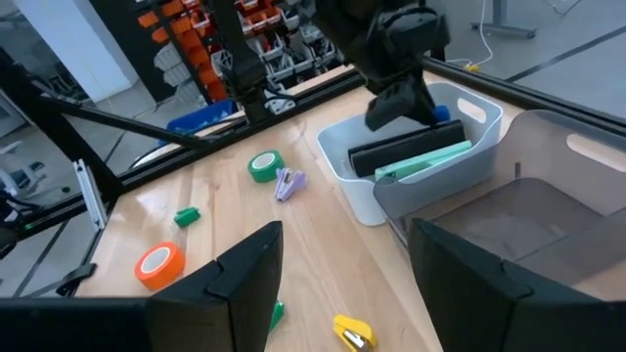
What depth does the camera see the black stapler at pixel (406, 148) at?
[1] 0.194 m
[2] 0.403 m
2
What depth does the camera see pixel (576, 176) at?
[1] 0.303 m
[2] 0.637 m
1
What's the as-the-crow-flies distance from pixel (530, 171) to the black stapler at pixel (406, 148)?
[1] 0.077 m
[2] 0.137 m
2
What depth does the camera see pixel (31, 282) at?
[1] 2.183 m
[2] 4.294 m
1
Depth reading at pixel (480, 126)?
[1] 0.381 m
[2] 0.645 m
1
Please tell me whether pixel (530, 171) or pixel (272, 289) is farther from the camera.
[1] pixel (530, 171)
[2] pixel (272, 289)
1
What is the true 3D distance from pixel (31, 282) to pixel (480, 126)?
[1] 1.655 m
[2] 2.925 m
2
